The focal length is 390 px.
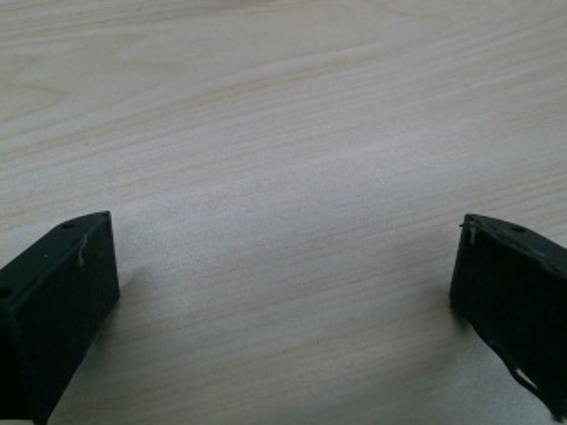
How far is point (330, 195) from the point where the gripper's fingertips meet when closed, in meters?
0.019

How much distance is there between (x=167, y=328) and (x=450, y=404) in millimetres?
68

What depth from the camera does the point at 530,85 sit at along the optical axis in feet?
0.460

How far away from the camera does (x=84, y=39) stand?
0.453ft

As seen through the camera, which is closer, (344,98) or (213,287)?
(213,287)

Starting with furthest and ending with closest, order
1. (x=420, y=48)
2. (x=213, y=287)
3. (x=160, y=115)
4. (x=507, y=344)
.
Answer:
(x=420, y=48)
(x=160, y=115)
(x=213, y=287)
(x=507, y=344)

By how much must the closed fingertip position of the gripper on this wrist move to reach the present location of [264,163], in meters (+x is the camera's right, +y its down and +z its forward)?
(-0.005, -0.022, 0.004)

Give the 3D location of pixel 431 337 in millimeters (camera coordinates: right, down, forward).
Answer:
(36, 31, 97)

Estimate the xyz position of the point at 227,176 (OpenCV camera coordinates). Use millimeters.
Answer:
(-17, -11, 115)

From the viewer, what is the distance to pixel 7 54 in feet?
0.434

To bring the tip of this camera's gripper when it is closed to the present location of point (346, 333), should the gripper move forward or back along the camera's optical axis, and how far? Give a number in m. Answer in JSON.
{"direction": "back", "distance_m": 0.018}

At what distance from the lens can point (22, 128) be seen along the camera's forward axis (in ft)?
0.385

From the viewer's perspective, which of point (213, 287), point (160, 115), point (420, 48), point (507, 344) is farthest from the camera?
point (420, 48)

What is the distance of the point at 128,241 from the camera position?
0.337ft

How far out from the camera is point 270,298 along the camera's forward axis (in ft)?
0.323

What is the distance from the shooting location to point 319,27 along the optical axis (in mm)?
149

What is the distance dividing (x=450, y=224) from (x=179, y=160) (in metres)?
0.081

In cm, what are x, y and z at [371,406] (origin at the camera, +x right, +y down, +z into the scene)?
(2.0, 4.4, 8.9)

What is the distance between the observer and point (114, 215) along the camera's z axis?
4.18 inches

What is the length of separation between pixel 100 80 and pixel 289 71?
67 mm

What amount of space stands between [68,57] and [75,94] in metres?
0.020

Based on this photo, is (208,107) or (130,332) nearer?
(130,332)

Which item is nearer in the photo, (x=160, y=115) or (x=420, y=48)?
(x=160, y=115)

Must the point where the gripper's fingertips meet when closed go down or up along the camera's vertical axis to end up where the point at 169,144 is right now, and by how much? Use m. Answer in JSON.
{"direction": "up", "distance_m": 0.029}

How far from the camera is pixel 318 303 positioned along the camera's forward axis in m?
0.099

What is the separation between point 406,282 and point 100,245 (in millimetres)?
76

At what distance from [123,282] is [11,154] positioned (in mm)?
58
